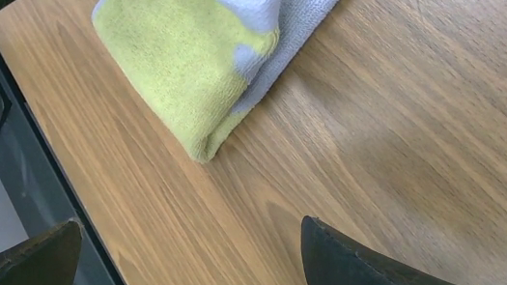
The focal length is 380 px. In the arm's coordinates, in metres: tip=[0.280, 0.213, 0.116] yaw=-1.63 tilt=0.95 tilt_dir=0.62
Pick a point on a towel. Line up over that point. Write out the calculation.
Towel: pixel (182, 41)
Spot straight below the gripper: (299, 189)
Error right in the image ≈ -0.062 m
Error up in the image ≈ 0.083 m
Image right, in the arm's axes = (cos(yaw), sin(yaw)) = (cos(-1.63), sin(-1.63)) = (-0.059, -0.998)
Image up, in the arm's axes = (-sin(yaw), cos(yaw)) = (0.998, -0.059)
Move = error right × image right + error up × image up = -0.062 × (-0.059, -0.998) + 0.083 × (0.998, -0.059) = (0.086, 0.057) m
Target = tip + move = (0.280, 0.213) + (0.086, 0.057) = (0.366, 0.270) m
Length of the move = √(0.086² + 0.057²) = 0.103 m
Lined up already (within 0.02 m)? 0.103 ≥ 0.02, so no
